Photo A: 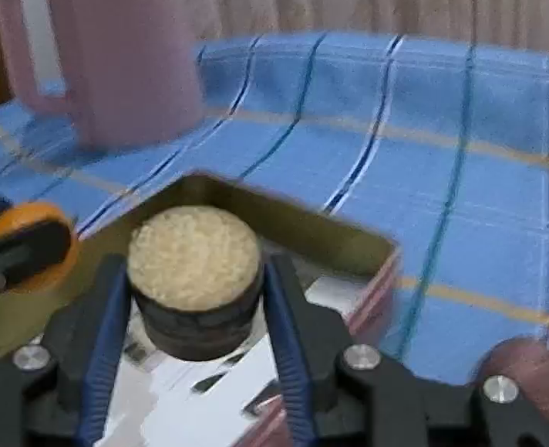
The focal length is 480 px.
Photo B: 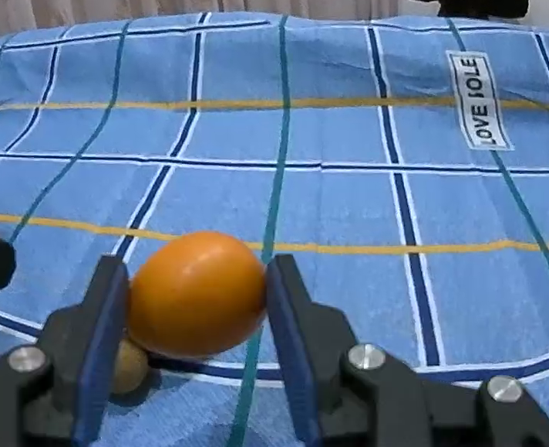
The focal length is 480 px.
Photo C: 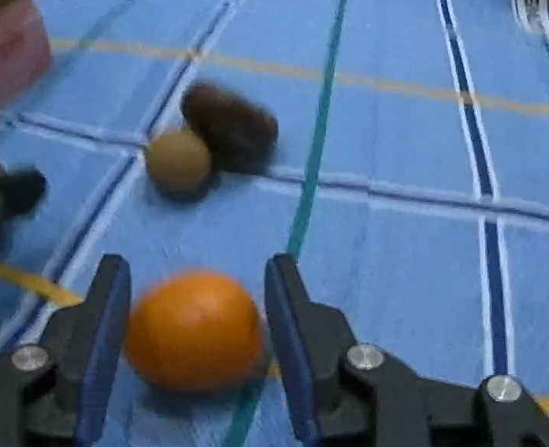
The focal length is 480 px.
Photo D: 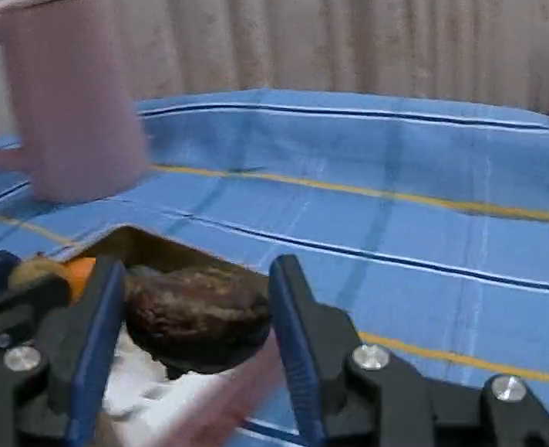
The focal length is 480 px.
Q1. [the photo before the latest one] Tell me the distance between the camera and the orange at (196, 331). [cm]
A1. 12.0 centimeters.

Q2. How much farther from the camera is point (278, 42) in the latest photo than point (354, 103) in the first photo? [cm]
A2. 86.4 centimeters.

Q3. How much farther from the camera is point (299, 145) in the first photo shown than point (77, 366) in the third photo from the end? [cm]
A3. 32.6 centimeters.

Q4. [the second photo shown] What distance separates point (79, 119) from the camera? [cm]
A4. 37.9 centimeters.

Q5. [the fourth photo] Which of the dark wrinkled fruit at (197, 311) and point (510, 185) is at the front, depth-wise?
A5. The dark wrinkled fruit at (197, 311).

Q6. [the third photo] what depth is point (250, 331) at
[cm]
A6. 12.8 centimeters.

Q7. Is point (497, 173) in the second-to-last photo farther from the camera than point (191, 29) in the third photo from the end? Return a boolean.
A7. False

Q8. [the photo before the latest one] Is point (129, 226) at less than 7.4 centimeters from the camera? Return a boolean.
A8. False

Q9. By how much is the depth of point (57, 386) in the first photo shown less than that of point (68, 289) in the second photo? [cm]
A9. 14.9 centimeters.

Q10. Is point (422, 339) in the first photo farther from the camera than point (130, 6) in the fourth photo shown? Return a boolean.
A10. False

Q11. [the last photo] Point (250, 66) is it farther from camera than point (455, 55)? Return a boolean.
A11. False

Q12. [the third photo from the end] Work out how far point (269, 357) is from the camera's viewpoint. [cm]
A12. 19.4 centimeters.

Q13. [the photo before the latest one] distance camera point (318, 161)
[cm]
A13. 19.9 centimeters.

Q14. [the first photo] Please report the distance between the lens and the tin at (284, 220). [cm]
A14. 27.2 centimeters.

